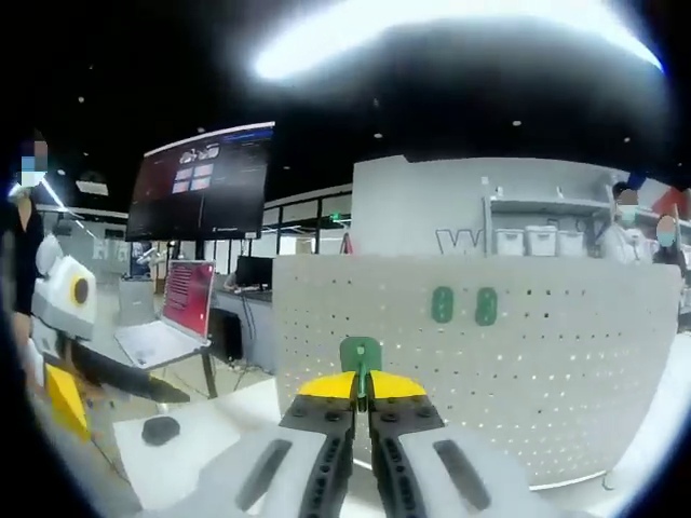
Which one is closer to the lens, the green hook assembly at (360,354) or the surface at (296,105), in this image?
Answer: the green hook assembly at (360,354)
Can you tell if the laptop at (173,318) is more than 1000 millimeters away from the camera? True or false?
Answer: false
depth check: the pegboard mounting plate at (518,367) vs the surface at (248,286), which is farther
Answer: the surface at (248,286)
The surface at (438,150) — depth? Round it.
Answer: 258 centimeters
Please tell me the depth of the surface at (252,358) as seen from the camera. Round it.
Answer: 223 centimeters
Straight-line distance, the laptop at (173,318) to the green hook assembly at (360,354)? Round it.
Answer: 82 centimeters
